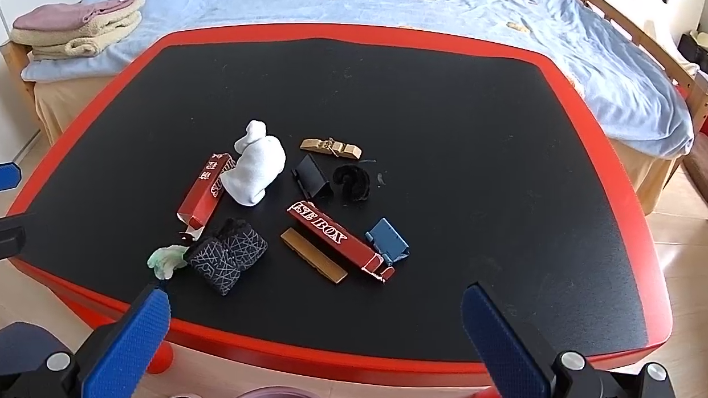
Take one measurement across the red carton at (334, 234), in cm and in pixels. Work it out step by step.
Real size: about 9.4 cm
Endpoints: (293, 204), (390, 277)
Apparent size = sqrt((390 - 293)^2 + (277 - 204)^2) = 121 px
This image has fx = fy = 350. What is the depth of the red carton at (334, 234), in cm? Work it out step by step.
Depth = focal length * real size / apparent size = 350 * 9.4 / 121 = 27.2 cm
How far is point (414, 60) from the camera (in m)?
0.459
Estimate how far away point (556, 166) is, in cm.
30.7
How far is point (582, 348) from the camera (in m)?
0.182
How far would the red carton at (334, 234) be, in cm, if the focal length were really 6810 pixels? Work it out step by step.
Depth = focal length * real size / apparent size = 6810 * 9.4 / 121 = 529.0 cm
